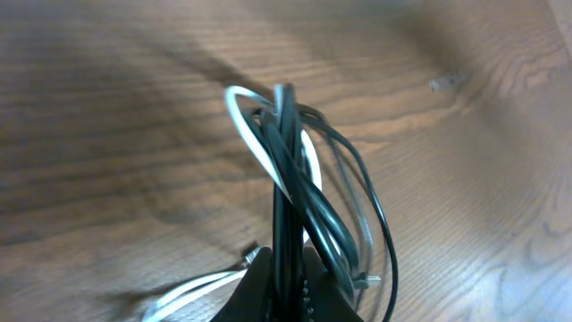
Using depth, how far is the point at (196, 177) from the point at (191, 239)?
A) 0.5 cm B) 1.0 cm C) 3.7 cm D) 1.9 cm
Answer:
C)
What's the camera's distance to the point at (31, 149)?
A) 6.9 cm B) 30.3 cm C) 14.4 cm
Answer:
C)
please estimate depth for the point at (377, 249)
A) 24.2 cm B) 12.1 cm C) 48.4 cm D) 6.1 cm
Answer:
A)
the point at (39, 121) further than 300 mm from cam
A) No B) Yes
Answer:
A)
